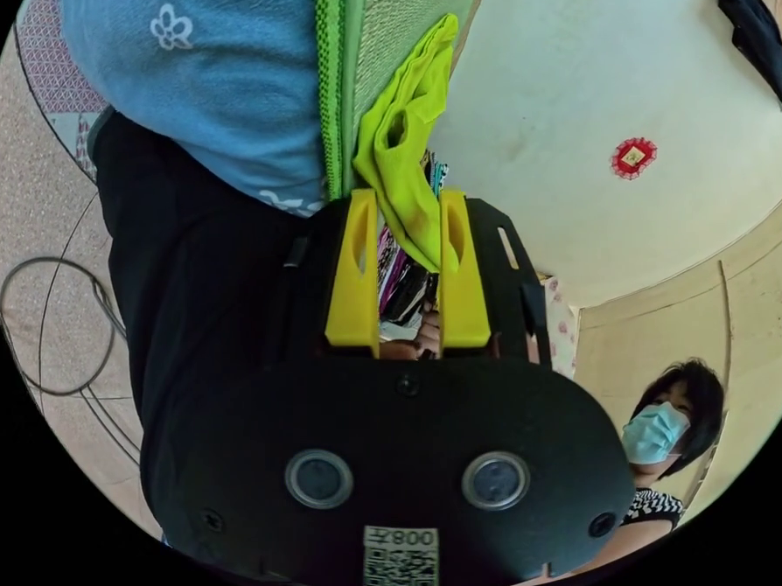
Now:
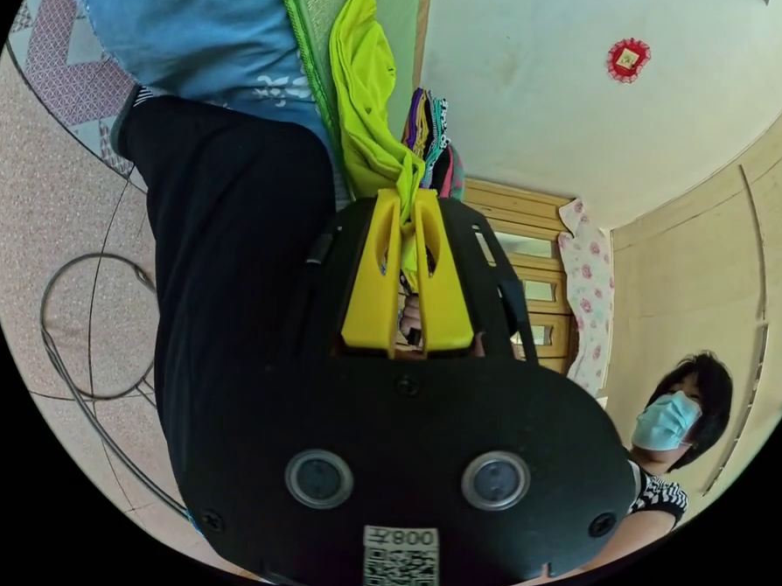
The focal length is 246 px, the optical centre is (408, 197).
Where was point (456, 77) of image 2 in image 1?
[462, 144]
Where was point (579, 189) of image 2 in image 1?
[557, 268]
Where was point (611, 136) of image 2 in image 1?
[600, 225]
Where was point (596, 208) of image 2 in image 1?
[570, 288]
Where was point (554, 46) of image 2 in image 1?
[565, 134]
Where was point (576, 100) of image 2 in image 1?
[573, 187]
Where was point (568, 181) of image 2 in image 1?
[547, 259]
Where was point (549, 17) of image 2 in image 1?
[569, 106]
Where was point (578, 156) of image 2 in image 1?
[563, 239]
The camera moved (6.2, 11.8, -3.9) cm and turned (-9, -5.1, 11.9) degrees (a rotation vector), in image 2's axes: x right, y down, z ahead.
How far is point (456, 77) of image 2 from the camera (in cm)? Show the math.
Match in image 1: (462, 144)
Lens distortion: too large to triangulate
Depth by eye ≈ 136.2 cm
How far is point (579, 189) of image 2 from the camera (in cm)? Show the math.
Match in image 1: (557, 268)
Lens distortion: too large to triangulate
Depth by eye ≈ 205.3 cm
